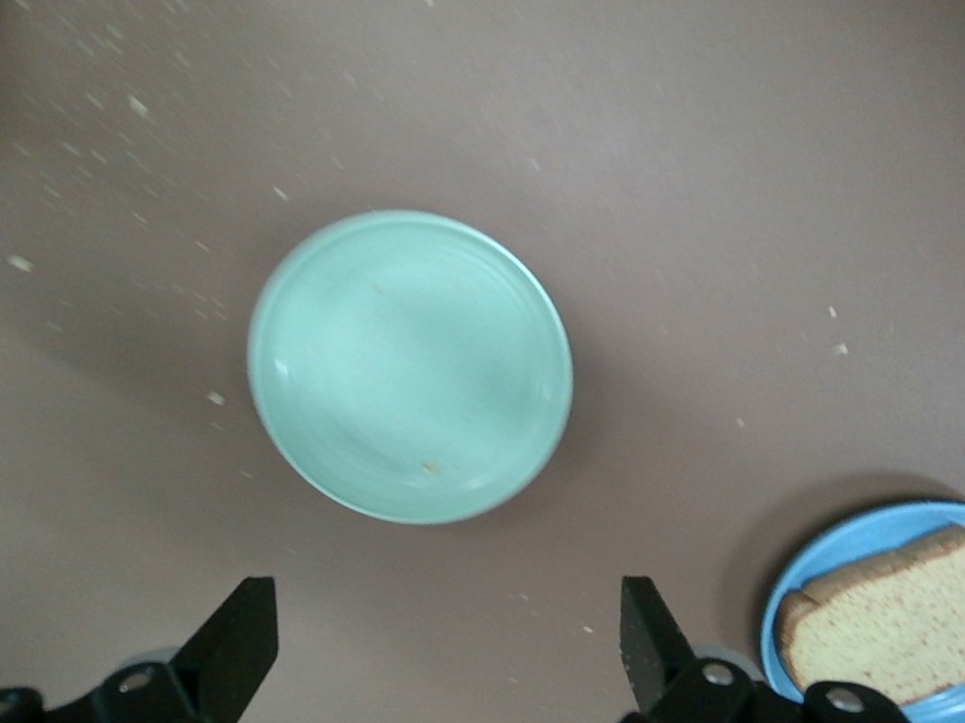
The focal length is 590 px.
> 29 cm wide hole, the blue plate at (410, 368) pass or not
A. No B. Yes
B.
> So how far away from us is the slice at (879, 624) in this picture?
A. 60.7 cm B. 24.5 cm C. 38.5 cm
C.
